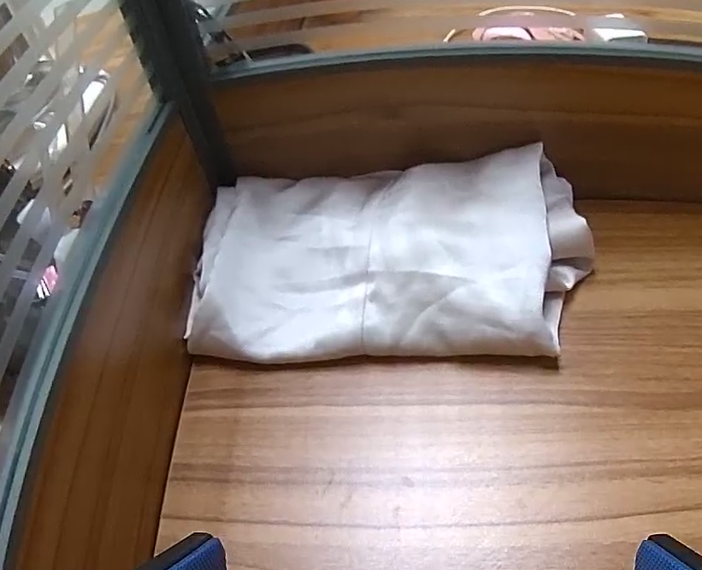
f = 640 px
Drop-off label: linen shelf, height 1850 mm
Q: Depth-wise, which is further back, the point at (292, 168) or the wooden desk seen at (591, 436)?
A: the point at (292, 168)
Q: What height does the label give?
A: The label gives a height of 1850 mm.
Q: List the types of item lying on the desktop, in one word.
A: Cloth
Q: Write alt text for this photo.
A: A folded white cloth lies in the corner of a wood-grain desk with partitions.
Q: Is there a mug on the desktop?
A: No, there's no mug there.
